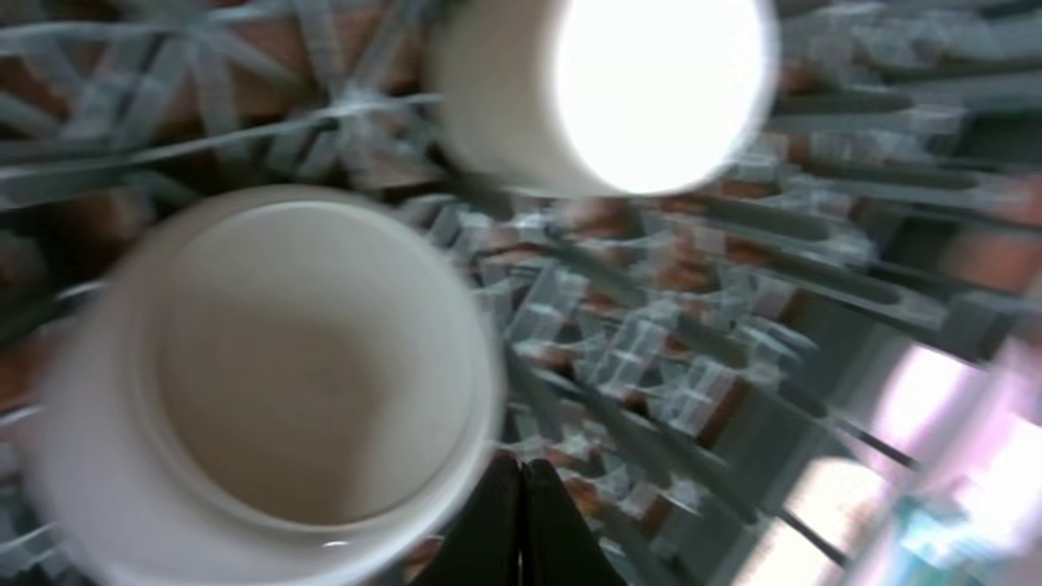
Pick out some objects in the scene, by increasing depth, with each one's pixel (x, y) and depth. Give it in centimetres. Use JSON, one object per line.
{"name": "white cup", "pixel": [552, 98], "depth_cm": 11.4}
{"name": "white cup", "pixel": [284, 384], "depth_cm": 13.3}
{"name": "metal wire dish rack", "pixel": [658, 354], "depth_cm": 27.2}

